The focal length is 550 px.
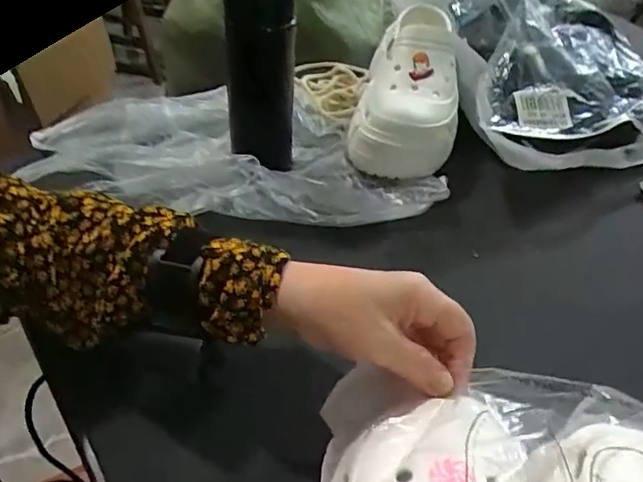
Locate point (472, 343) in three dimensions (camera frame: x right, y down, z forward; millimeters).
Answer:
(91, 62, 329)

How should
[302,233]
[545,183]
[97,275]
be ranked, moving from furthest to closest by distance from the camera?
[545,183] > [302,233] > [97,275]

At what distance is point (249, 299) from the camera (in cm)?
32.2

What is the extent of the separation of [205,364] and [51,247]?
12.6 cm

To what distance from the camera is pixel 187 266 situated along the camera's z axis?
1.134 ft

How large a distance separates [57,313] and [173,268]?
0.08 m

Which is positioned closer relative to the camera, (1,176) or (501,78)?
(1,176)

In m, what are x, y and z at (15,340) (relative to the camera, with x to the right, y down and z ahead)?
(-0.686, 0.224, 1.222)

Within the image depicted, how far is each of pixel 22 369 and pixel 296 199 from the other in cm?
99.6

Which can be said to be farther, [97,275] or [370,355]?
[97,275]

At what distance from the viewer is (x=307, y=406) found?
0.37m

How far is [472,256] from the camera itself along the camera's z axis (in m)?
0.53

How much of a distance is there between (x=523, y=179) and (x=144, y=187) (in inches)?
15.50

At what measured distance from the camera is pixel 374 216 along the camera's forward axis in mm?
538

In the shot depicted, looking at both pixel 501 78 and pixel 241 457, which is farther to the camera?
pixel 501 78

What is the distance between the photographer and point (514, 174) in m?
0.59

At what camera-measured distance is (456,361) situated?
1.082 feet

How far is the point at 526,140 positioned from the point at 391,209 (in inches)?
5.82

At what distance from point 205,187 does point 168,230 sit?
163 mm

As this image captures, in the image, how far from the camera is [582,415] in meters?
0.30

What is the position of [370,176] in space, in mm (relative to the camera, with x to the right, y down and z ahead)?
(52, -69, 585)

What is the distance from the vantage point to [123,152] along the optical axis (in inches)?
20.99

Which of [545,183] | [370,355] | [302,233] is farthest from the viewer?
[545,183]
